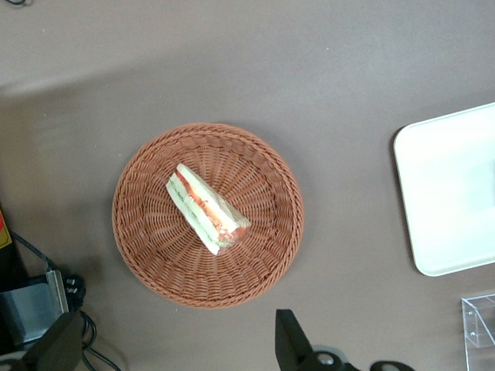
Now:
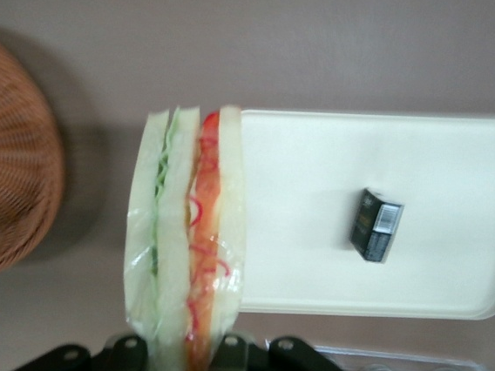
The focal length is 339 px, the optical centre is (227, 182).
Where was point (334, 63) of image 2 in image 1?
[458, 74]
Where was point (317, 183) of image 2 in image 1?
[469, 161]
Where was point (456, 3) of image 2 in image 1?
out of view
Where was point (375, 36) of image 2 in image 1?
[482, 47]
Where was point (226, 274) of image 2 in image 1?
out of view
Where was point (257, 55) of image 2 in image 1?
[402, 86]
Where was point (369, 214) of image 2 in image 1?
out of view
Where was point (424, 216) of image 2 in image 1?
out of view
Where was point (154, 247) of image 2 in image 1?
out of view
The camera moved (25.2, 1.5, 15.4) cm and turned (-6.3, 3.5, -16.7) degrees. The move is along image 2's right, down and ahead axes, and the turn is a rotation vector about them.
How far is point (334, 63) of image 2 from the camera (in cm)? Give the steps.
Match in image 1: (458, 74)
Lens distortion: small
Without the rotation = (458, 74) rotated by (6.3, -3.5, 16.7) degrees = (461, 106)
Disparity in x = 461 - 334 = 127 px
Pixels from centre = 461 - 227 = 234 px
Depth = (focal length * move right - pixels from centre * move ahead) / disparity = (339 * 25.2 - 234 * 15.4) / 127 = (8542.8 - 3603.6) / 127 = 4939.2 / 127 = 38.9 cm
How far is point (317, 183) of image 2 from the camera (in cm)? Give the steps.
Match in image 1: (469, 161)
Lens distortion: small
Without the rotation = (469, 161) rotated by (6.3, -3.5, 16.7) degrees = (441, 191)
Disparity in x = 441 - 317 = 124 px
Pixels from centre = 441 - 227 = 214 px
Depth = (focal length * move right - pixels from centre * move ahead) / disparity = (339 * 25.2 - 214 * 15.4) / 124 = (8542.8 - 3295.6) / 124 = 5247.2 / 124 = 42.3 cm
